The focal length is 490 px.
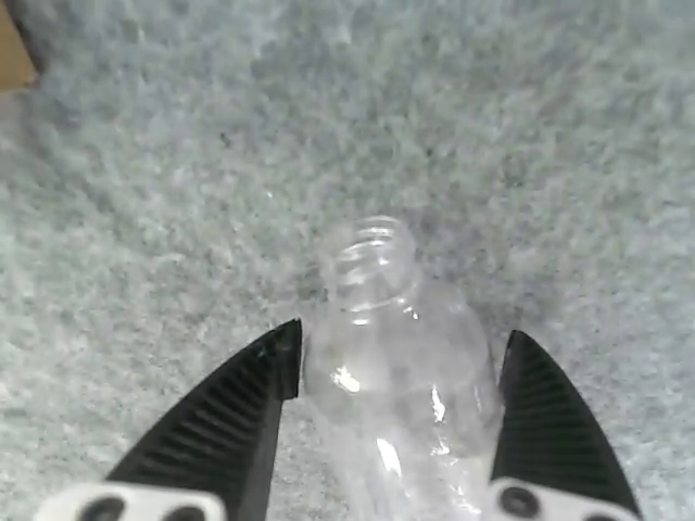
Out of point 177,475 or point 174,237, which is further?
point 174,237

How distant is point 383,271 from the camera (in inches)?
4.55

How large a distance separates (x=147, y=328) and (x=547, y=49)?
0.120 meters

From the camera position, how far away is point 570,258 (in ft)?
0.390

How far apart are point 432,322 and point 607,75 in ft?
0.214

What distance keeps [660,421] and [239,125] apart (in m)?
0.140

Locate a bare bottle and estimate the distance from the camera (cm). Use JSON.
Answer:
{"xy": [396, 370], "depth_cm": 12.5}

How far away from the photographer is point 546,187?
111 mm

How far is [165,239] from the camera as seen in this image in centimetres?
12.3

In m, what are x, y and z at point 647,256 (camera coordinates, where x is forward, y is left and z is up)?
(0.118, -0.070, 0.001)

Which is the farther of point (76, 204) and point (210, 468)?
point (76, 204)

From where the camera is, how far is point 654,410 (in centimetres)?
13.9

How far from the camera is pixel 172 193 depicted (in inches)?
4.61

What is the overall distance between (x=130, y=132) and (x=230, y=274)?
40 millimetres

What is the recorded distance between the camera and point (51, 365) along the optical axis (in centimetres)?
14.3

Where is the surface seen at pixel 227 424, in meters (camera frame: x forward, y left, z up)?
(0.095, 0.025, -0.032)

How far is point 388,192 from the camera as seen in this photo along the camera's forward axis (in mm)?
114
